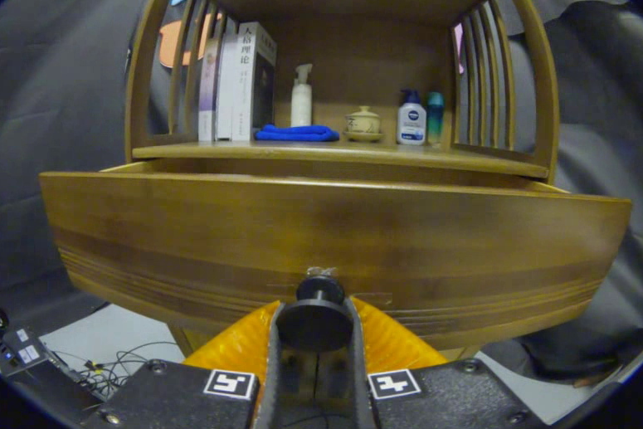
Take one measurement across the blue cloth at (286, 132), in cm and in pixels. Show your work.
Physical size ≈ 14.6 cm
Edges: (256, 132), (338, 133)
Size in pixels = √((338 − 256)² + (133 − 132)²) = 82 px
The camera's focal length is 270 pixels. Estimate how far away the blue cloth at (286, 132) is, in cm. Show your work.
Distance from the camera = focal length × physical size ÷ size in pixels = 270 × 14.6 ÷ 82 = 48.1 cm
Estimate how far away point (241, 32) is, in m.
0.386
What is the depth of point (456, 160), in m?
0.247
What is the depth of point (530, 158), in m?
0.268
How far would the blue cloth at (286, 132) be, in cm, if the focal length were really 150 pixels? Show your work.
Distance from the camera = focal length × physical size ÷ size in pixels = 150 × 14.6 ÷ 82 = 26.7 cm
